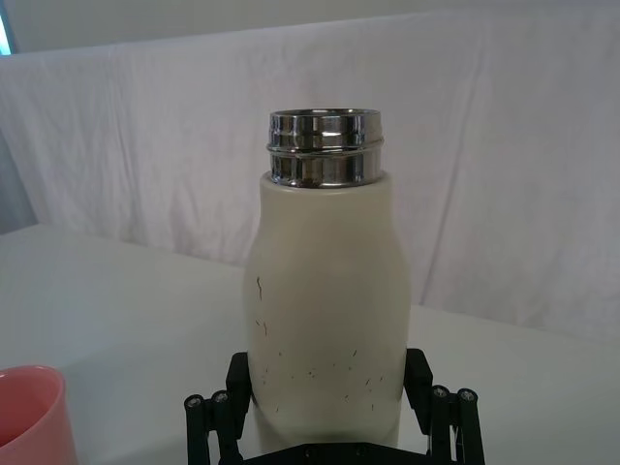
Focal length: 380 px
Given 20 cm, is the spot at (308, 218) nearer the camera than that? Yes or no? yes
For the spot at (420, 298) and the spot at (245, 253), whose distance to the camera is larger? spot at (245, 253)
Is the gap between the camera and the spot at (425, 58) smaller than 20 cm? Yes or no? no
What's the distance between the spot at (425, 58) and the spot at (437, 189)? (in cm) Just the number. 14.1
Do you think the spot at (150, 85) or the spot at (437, 189) is closer to the camera? spot at (437, 189)
